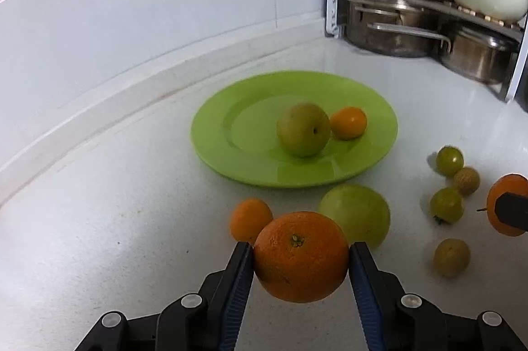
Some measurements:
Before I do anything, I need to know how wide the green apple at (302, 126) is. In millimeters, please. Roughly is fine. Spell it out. forty-eight millimetres
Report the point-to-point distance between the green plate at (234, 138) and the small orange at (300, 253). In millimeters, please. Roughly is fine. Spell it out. two hundred seven millimetres
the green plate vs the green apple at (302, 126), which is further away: the green plate
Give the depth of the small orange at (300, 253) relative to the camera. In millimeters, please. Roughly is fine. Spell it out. one hundred four millimetres
